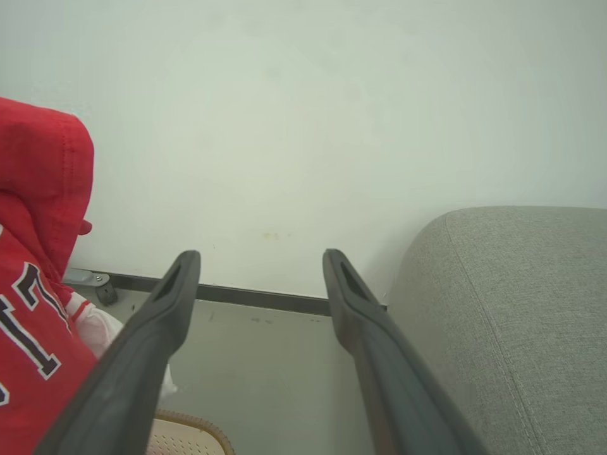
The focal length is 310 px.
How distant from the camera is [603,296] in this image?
27.4 centimetres

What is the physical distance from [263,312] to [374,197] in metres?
0.379

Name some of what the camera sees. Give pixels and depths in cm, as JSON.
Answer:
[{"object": "basket", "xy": [185, 435], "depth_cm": 37.4}]

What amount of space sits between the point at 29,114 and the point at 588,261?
0.469 meters

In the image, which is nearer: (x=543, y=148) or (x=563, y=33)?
(x=563, y=33)

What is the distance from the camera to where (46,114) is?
0.531 ft

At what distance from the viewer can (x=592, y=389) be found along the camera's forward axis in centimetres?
20.8

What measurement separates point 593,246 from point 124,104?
2.282 ft

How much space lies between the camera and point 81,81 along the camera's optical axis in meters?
0.519

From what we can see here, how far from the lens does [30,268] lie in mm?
160

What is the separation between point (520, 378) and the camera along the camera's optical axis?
0.764ft

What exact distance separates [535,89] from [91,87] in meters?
0.691

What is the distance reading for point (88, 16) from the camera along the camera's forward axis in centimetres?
46.5

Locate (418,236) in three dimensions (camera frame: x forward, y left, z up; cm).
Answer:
(50.1, -18.0, -1.5)

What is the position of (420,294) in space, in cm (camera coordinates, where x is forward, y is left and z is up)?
(40.4, -14.9, -8.7)

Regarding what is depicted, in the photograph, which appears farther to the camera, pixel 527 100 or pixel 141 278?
pixel 141 278

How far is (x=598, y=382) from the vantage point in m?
0.211

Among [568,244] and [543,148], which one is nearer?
[568,244]
